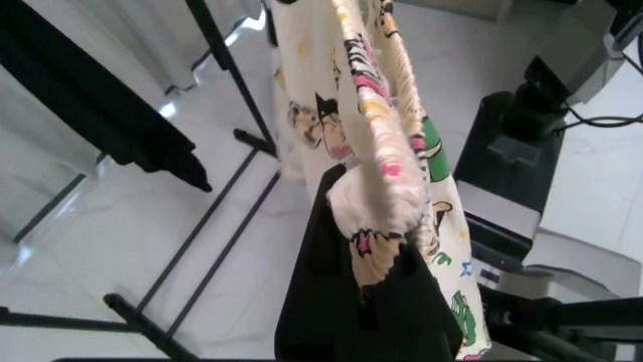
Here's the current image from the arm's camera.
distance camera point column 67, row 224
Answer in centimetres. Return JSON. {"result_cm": 123.2}
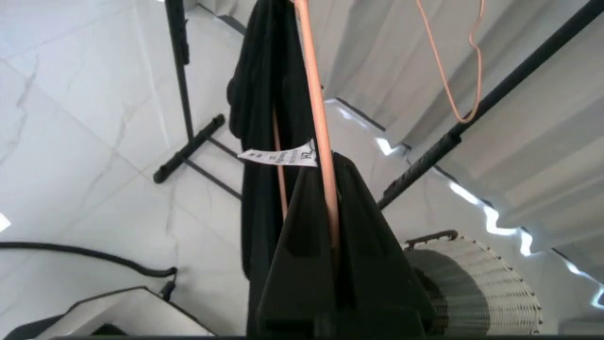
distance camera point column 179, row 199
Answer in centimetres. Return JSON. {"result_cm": 114.6}
